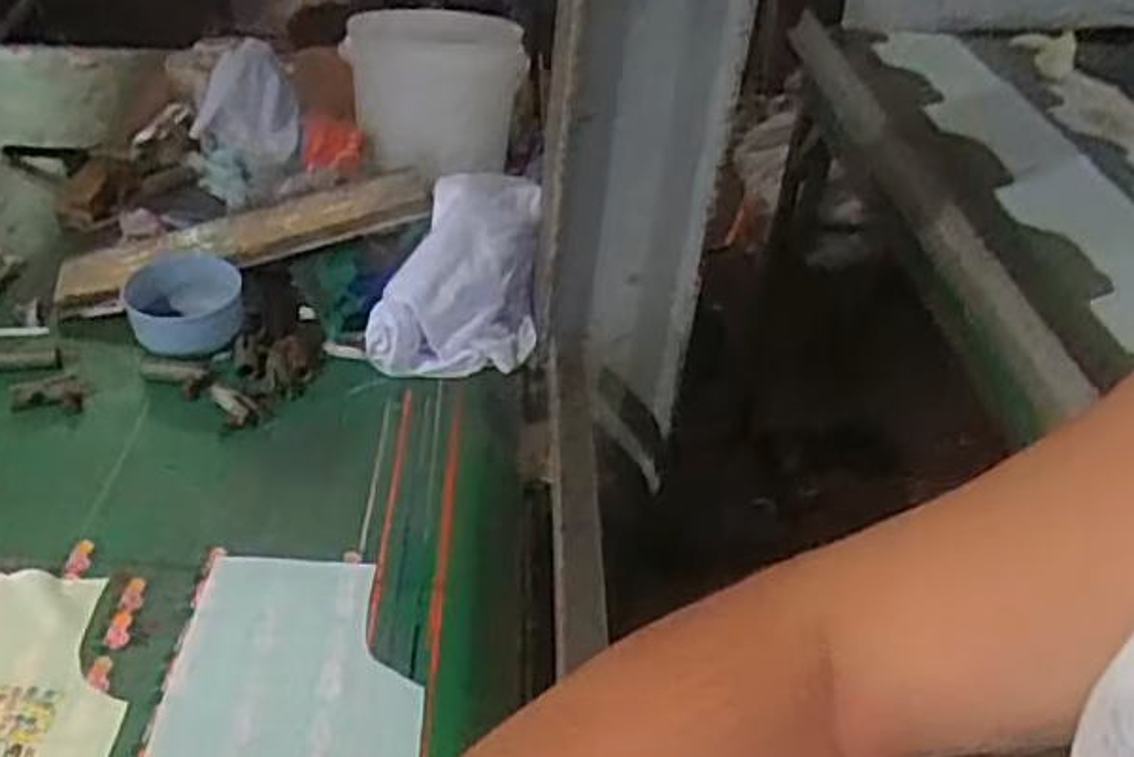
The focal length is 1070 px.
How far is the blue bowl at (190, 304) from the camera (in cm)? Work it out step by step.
Edge pixels: (123, 302), (243, 302)
True span ≈ 11.4 cm
Apparent span = 243 - 123 = 120 px
Distance from the camera = focal length * true span / apparent span = 1070 * 11.4 / 120 = 101.7 cm
